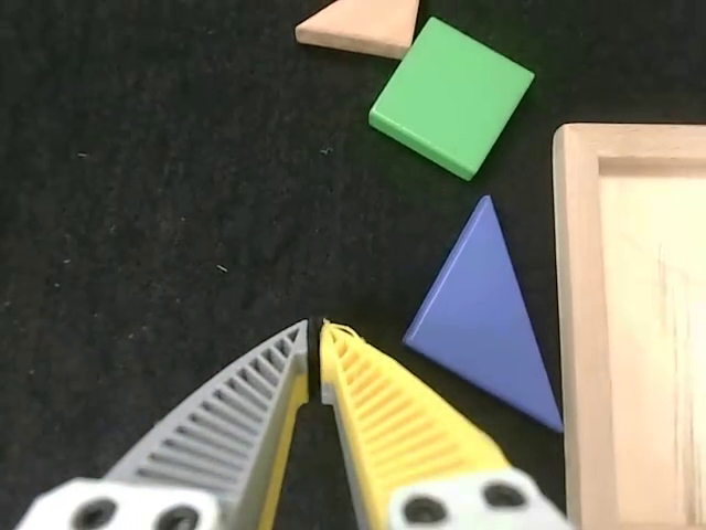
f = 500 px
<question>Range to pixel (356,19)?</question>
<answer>146 millimetres</answer>
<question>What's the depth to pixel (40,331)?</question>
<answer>141 millimetres</answer>
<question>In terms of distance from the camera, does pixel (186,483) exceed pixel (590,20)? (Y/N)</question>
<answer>N</answer>
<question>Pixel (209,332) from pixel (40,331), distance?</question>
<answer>47 millimetres</answer>
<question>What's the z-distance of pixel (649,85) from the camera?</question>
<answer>147 millimetres</answer>
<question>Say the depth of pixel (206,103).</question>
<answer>149 millimetres</answer>
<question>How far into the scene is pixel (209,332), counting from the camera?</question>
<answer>140 millimetres</answer>
